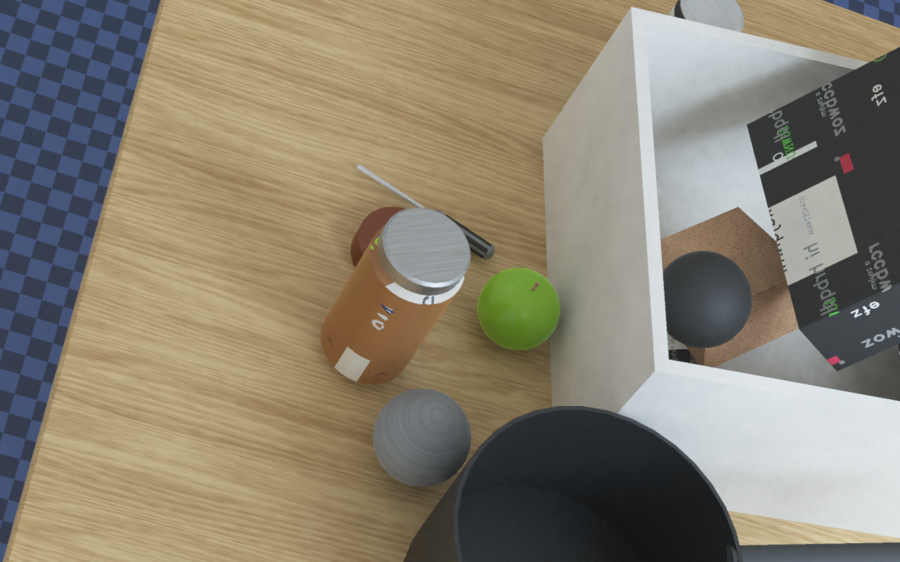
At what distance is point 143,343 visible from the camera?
55.52 inches

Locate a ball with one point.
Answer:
[705, 299]

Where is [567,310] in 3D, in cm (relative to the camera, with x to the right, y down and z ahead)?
(8.5, 2.2, 150.5)

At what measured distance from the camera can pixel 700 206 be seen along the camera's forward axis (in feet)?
5.388

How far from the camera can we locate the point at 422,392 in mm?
1397

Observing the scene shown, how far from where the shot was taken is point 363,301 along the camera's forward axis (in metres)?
1.383

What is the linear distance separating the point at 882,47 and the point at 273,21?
558 mm

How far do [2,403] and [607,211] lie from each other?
92.6 cm

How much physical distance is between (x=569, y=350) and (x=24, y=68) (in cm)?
111.1

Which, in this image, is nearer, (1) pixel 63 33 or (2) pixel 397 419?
(2) pixel 397 419

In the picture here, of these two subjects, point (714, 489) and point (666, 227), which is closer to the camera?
point (714, 489)

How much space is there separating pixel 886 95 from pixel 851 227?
0.109 metres

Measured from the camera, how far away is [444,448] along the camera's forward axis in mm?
1379

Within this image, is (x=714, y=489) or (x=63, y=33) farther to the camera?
(x=63, y=33)

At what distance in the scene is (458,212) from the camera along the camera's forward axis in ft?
5.119

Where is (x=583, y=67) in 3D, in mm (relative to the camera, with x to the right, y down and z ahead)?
(108, -172, 1679)

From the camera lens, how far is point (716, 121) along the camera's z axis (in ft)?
5.218

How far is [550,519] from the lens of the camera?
1.446 meters
